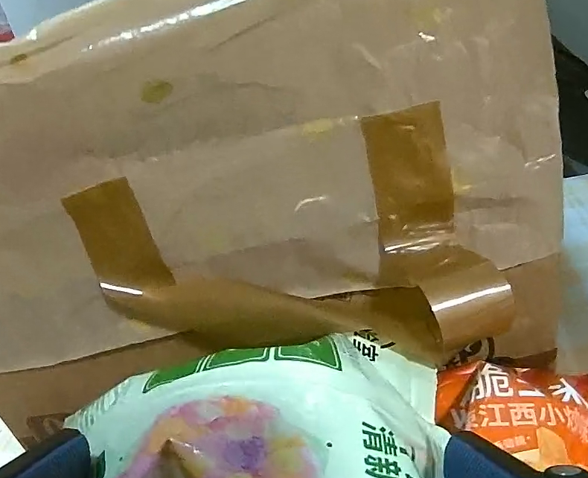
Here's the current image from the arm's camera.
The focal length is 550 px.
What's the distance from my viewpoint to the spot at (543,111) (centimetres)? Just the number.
18

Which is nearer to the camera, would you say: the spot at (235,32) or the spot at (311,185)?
spot at (235,32)

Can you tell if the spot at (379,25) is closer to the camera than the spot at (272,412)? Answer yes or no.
no

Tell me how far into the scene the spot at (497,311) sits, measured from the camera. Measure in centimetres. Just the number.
18

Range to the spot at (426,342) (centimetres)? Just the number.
19

